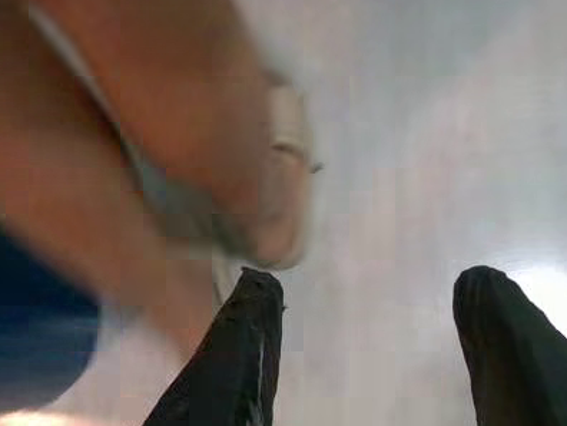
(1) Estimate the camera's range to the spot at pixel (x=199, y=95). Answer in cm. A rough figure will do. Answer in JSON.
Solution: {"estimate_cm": 35}
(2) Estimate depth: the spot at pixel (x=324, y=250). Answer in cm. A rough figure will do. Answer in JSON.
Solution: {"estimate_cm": 70}
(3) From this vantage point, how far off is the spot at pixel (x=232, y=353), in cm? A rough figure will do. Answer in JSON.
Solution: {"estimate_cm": 8}
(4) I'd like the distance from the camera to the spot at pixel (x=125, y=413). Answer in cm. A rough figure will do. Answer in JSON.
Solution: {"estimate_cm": 70}
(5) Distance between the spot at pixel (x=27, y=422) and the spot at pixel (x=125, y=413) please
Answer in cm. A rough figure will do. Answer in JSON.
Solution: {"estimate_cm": 13}
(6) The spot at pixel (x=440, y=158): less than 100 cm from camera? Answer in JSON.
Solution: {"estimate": true}
